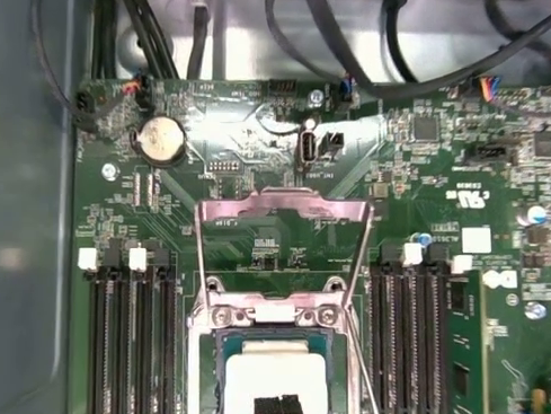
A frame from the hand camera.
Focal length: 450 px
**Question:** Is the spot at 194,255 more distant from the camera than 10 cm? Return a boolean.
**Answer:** true

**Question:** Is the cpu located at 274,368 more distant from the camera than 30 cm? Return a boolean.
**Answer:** false

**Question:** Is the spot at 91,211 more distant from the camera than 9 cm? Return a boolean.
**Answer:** true

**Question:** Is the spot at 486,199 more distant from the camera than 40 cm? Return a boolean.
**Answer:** false

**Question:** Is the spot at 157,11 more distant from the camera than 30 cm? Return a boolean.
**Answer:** false

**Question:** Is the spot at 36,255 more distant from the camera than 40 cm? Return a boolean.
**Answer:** false

